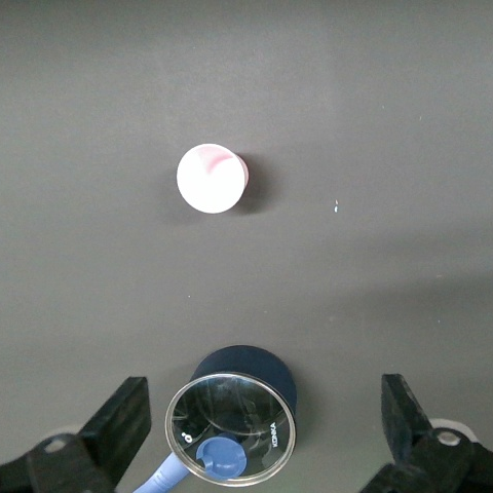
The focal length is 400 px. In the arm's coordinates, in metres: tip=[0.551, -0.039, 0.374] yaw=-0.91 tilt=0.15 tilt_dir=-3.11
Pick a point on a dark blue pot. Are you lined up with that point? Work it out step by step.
Dark blue pot: pixel (265, 409)
Where the gripper would land: (309, 239)
Error right in the image ≈ -0.058 m
Error up in the image ≈ -0.223 m
Image right, in the arm's axes = (cos(yaw), sin(yaw)) = (cos(-0.91), sin(-0.91)) = (0.614, -0.790)
Image up, in the arm's axes = (-sin(yaw), cos(yaw)) = (0.790, 0.614)
Move = error right × image right + error up × image up = -0.058 × (0.614, -0.790) + (-0.223) × (0.790, 0.614) = (-0.212, -0.091) m
New position = tip + move = (0.551, -0.039) + (-0.212, -0.091) = (0.339, -0.130) m
Length of the move = √((-0.212)² + (-0.091)²) = 0.231 m
Lined up (within 0.02 m)? 0.231 ≥ 0.02, so no
